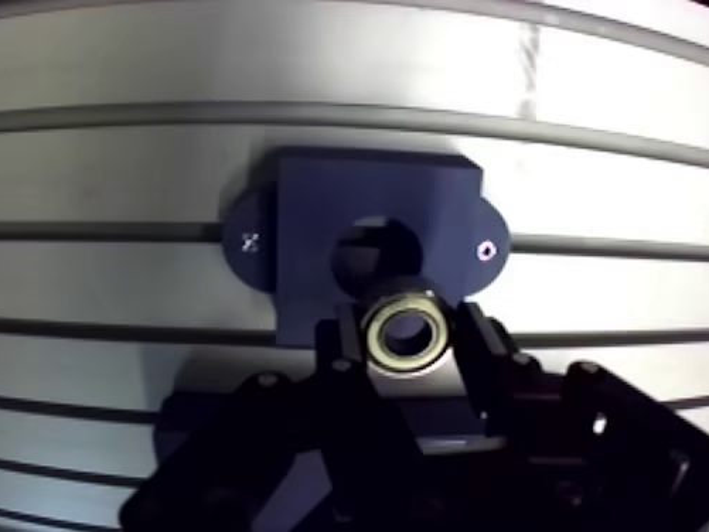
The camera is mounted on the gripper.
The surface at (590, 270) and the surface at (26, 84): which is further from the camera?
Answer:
That's the surface at (590, 270).
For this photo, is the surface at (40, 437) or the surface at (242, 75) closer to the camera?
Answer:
The surface at (242, 75) is nearer.
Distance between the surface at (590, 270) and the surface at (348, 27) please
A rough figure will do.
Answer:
Looks like 16 cm.
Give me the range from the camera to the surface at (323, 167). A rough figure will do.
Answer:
That's 19 cm.
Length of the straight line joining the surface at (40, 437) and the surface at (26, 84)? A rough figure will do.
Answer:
They're about 19 cm apart.
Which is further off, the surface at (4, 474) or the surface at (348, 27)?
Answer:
That would be the surface at (4, 474).
